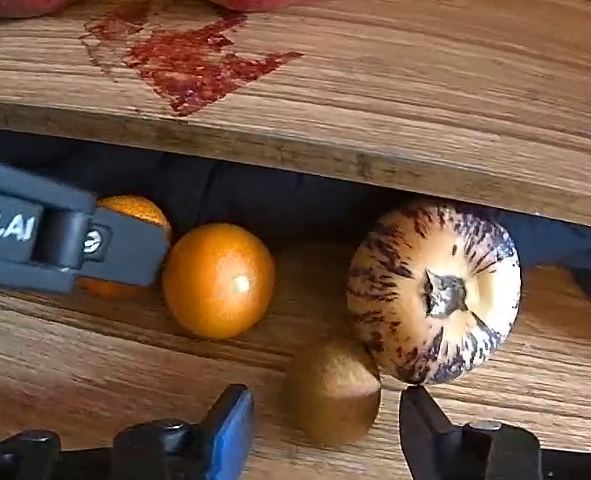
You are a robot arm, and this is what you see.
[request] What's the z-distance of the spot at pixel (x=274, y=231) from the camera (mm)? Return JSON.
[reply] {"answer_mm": 185}
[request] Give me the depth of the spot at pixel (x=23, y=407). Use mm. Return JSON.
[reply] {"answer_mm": 168}
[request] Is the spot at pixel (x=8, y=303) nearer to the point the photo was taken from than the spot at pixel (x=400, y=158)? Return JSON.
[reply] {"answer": false}
